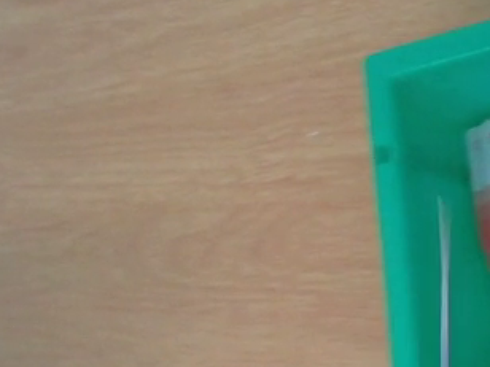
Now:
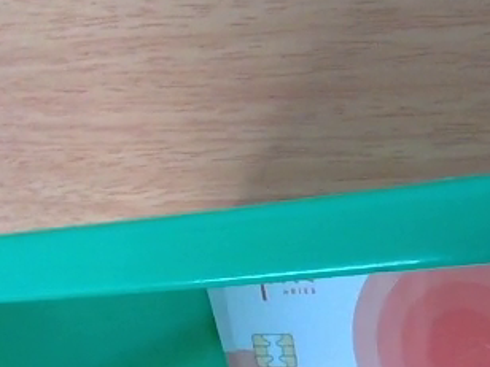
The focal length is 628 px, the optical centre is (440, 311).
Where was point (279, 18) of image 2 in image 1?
out of view
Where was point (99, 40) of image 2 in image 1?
[410, 34]
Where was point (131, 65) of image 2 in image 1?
hidden
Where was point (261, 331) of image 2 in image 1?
out of view
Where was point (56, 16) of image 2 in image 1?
[386, 24]
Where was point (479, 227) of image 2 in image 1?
out of view
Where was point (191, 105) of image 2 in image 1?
hidden
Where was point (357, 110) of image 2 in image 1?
out of view
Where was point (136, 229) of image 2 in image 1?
out of view
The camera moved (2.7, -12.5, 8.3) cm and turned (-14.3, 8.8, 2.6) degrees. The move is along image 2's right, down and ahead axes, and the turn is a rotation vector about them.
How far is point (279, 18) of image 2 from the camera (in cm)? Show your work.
Match in image 1: out of view, so can't triangulate
Depth by eye ≈ 15.0 cm
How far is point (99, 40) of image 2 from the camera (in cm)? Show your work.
Match in image 1: (410, 34)
Lens distortion: too large to triangulate
Depth by eye ≈ 16.5 cm
